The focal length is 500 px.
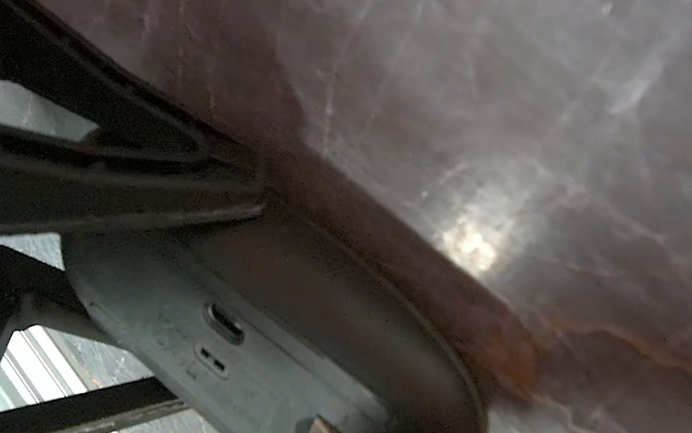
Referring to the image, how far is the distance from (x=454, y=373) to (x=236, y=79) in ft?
0.245

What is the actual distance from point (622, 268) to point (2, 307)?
144mm

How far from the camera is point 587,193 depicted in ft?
0.278

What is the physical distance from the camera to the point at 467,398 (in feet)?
0.309

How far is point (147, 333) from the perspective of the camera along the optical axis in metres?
0.113

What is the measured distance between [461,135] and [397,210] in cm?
1.9

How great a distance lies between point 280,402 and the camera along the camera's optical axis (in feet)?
0.328

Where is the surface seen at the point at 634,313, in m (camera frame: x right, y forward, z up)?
(0.048, 0.086, -0.015)

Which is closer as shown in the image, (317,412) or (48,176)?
(48,176)

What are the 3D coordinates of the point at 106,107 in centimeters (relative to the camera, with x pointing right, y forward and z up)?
(-5.1, 10.3, 2.1)

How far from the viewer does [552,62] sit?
8.2 cm

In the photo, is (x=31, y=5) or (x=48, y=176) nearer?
(x=48, y=176)

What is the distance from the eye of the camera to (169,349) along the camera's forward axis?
0.111 metres

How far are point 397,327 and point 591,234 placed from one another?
0.037 metres

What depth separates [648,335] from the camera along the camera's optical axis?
86 millimetres

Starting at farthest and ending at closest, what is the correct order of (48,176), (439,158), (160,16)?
(160,16), (439,158), (48,176)

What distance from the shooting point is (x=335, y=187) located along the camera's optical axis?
10.9 cm

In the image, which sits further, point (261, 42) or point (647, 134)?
point (261, 42)

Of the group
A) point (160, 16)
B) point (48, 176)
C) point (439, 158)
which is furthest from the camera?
point (160, 16)

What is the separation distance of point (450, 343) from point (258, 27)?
0.074 metres

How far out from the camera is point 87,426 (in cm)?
11.5

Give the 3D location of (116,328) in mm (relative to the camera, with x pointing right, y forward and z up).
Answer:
(-56, 118, -25)

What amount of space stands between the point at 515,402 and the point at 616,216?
0.040 meters
